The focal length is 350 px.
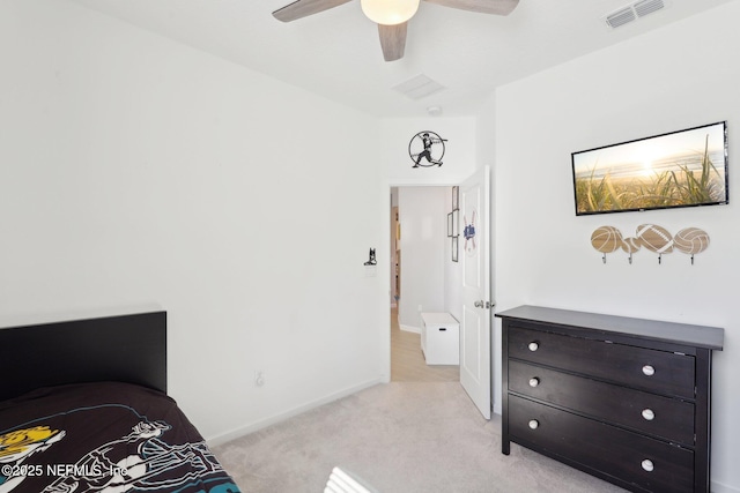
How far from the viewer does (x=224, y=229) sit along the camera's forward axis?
2.60 metres

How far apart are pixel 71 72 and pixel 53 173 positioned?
0.59m

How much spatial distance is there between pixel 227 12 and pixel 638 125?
2.68 meters

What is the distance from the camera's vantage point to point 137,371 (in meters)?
2.09

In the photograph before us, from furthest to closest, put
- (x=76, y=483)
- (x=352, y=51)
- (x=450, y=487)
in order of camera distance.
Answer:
(x=352, y=51), (x=450, y=487), (x=76, y=483)

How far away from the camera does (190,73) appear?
96.2 inches

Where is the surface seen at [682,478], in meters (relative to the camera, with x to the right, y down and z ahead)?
(1.54, 1.14, 1.72)

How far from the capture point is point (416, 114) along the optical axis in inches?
142

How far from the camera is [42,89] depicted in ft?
6.25

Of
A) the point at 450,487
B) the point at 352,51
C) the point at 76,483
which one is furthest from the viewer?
the point at 352,51

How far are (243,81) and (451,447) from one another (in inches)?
123

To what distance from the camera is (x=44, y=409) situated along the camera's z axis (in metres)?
1.56

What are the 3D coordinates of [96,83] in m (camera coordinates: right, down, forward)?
(-1.62, -0.96, 2.07)

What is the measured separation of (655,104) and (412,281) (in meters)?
4.13

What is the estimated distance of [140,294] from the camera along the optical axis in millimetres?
2213

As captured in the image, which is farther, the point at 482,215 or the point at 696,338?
the point at 482,215

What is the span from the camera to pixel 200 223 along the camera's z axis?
8.15 ft

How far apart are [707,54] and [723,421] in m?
2.11

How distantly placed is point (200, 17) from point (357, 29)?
95cm

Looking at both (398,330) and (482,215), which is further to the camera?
(398,330)

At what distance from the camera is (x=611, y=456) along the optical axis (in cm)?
194

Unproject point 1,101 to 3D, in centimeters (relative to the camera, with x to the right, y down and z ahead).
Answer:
(-189, -75, 180)

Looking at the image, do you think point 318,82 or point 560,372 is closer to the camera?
point 560,372
